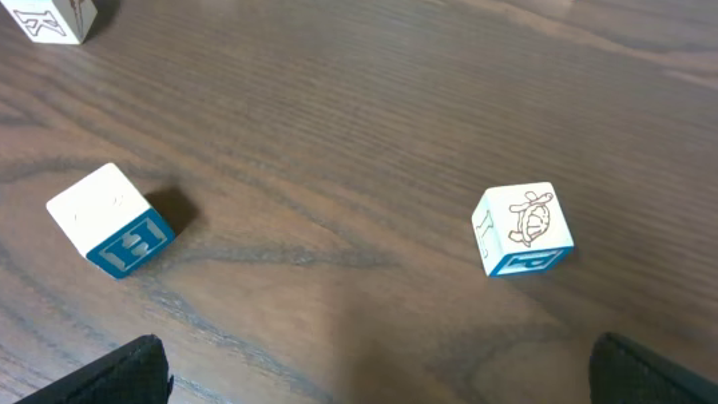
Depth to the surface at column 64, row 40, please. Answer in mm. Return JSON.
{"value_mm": 254}

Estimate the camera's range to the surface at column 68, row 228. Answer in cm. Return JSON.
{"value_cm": 16.8}

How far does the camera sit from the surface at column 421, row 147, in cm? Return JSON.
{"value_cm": 22.5}

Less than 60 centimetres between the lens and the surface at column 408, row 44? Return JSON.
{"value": true}

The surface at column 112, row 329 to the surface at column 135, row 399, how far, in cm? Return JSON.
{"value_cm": 10.8}

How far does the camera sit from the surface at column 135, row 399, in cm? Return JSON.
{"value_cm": 8.8}

